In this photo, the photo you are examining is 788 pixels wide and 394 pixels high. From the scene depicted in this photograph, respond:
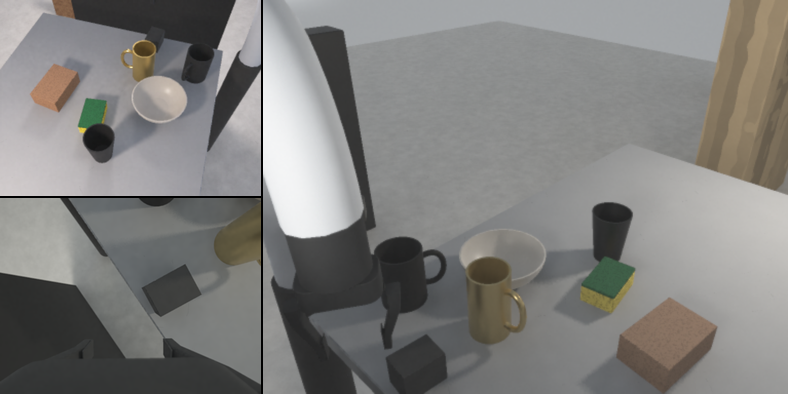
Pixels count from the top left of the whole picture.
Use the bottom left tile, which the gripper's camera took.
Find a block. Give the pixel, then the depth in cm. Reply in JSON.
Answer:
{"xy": [171, 291], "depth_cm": 22.2}

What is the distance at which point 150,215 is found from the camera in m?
0.270

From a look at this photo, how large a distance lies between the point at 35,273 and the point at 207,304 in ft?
3.095

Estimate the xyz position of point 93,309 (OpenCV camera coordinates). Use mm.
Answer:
(-211, 75, 935)

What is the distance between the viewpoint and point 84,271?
933mm

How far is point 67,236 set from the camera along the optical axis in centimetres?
93.0

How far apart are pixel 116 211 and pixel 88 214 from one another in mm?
46

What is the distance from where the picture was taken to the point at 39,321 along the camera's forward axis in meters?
0.403

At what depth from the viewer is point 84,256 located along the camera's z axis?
3.057ft

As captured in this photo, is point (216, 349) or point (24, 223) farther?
point (24, 223)

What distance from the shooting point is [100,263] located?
36.73 inches

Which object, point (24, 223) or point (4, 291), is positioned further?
point (24, 223)

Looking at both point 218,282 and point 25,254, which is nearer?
point 218,282

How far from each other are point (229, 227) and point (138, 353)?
0.830m

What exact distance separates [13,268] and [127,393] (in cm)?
113.2

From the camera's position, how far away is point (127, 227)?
0.270 metres

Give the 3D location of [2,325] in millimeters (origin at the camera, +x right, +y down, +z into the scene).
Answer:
(-229, 53, 295)

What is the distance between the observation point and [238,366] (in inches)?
10.78
